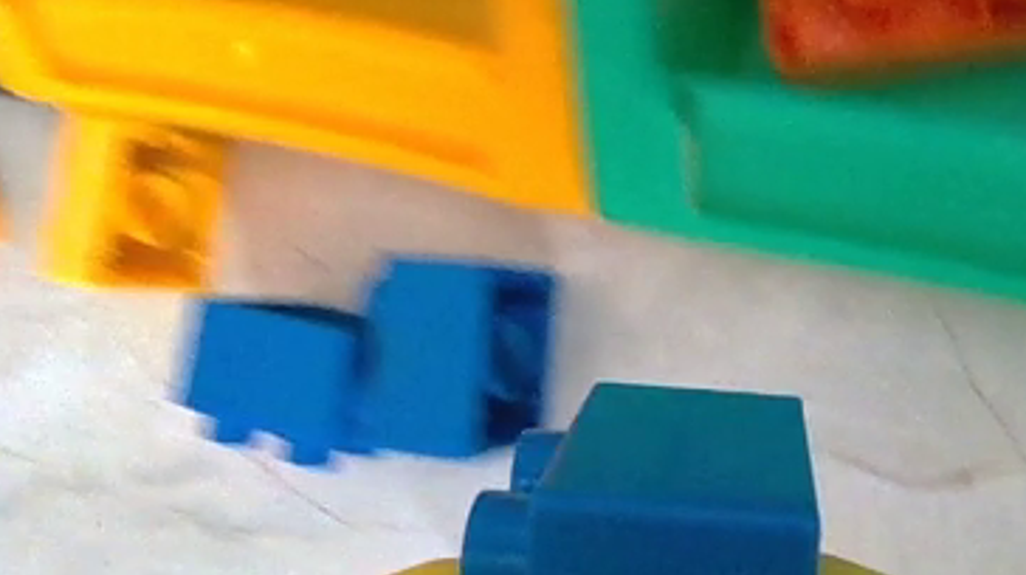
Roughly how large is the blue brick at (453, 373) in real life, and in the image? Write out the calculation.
True size: about 3.0 cm
Edge pixels: (447, 454), (462, 262)
Apparent size = sqrt((462 - 447)^2 + (454 - 262)^2) = 193 px
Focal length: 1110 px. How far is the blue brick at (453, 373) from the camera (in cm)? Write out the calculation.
Depth = focal length * true size / apparent size = 1110 * 3.0 / 193 = 17.3 cm
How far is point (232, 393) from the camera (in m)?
0.186
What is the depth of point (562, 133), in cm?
15.7
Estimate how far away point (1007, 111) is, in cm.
17.7
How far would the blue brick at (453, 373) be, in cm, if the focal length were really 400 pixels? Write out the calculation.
Depth = focal length * true size / apparent size = 400 * 3.0 / 193 = 6.2 cm
